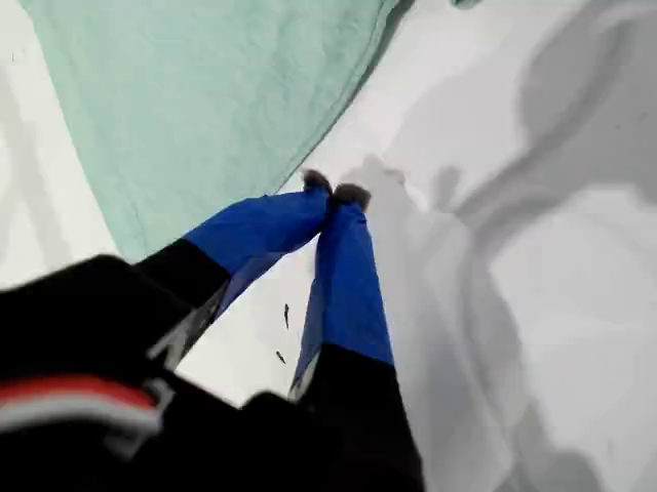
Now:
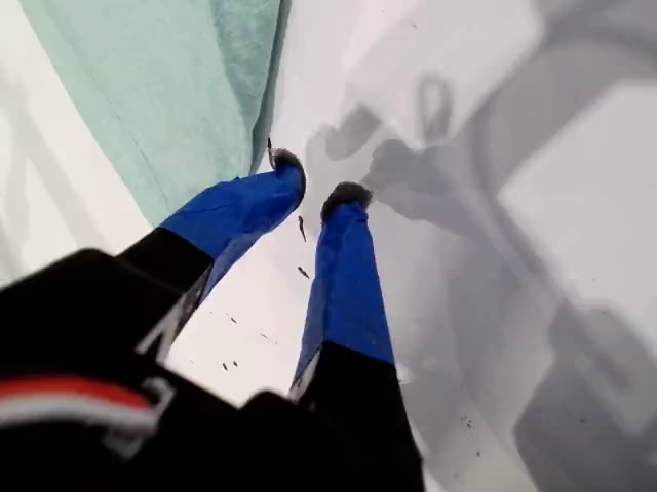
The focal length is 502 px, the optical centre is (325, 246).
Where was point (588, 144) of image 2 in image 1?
[544, 308]
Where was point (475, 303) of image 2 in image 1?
[435, 416]
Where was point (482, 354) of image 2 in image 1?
[434, 461]
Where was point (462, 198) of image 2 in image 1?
[437, 325]
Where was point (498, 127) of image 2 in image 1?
[475, 278]
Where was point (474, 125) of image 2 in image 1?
[457, 271]
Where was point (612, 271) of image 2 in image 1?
[550, 411]
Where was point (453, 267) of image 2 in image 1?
[420, 380]
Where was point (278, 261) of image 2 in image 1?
[257, 341]
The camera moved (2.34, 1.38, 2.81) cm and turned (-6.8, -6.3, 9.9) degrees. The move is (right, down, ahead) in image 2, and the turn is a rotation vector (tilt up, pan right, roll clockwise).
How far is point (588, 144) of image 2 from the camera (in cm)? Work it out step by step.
In image 1: (544, 308)
Lens distortion: small
Without the rotation = (544, 308) rotated by (6.8, 6.3, -9.9) degrees = (615, 205)
Disparity in y = 205 − 144 = 61 px
Pixels from centre = 205 − 246 = -41 px
Depth = (focal length × move down − pixels from centre × move ahead) / disparity = (502 × 1.38 − (-41) × 2.81) / 61 = (692.76 − (-115.21)) / 61 = 807.97 / 61 = 13.2 cm
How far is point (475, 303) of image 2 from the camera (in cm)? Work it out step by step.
In image 1: (435, 416)
Lens distortion: small
Without the rotation = (435, 416) rotated by (6.8, 6.3, -9.9) degrees = (513, 331)
Disparity in x = 513 − 475 = 38 px
Pixels from centre = 513 − 325 = 188 px
Depth = (focal length × move right − pixels from centre × move ahead) / disparity = (502 × 2.34 − 188 × 2.81) / 38 = (1174.68 − 528.28) / 38 = 646.4 / 38 = 17.0 cm
